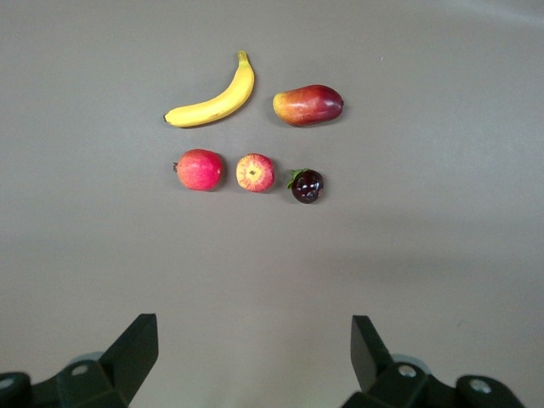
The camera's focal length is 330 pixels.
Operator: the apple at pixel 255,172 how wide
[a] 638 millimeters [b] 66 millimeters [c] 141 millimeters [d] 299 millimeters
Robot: b
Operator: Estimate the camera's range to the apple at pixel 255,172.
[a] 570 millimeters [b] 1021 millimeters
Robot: a
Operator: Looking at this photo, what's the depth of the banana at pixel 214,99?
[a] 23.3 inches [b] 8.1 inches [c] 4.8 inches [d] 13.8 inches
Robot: a
